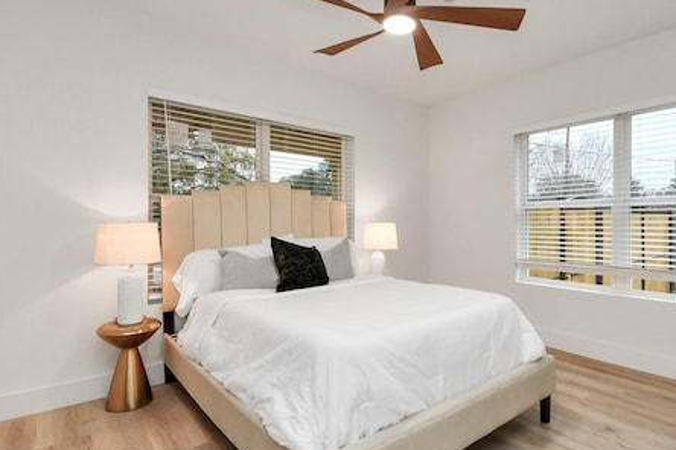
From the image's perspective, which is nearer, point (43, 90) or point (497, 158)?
point (43, 90)

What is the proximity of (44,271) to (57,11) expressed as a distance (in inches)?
64.3

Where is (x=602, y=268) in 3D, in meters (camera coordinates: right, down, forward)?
(2.22, 0.37, 3.19)

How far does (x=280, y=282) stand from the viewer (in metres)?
2.93

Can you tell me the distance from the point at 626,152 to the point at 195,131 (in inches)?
135

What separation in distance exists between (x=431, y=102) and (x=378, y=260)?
2068 mm

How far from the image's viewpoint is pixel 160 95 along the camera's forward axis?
3173 millimetres

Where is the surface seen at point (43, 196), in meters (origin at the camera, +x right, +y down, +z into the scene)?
(-1.77, -0.18, 2.83)

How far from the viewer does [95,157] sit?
2.97 m

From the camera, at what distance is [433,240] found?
4.75 m

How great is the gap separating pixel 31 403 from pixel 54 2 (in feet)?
8.12

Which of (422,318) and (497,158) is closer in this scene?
(422,318)

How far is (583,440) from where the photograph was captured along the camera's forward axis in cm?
206

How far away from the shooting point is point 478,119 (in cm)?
417

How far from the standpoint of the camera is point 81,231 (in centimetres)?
293

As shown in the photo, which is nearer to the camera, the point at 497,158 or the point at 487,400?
the point at 487,400

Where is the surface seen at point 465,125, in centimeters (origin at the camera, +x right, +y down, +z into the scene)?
(141, -109, 434)

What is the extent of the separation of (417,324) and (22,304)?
2.42 m

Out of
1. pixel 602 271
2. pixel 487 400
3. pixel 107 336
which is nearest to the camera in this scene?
pixel 487 400

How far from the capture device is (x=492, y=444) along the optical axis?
2.11m

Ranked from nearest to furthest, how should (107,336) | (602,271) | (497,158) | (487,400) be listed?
(487,400) → (107,336) → (602,271) → (497,158)

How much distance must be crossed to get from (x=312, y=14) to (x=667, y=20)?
98.3 inches

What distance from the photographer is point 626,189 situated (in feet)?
9.96
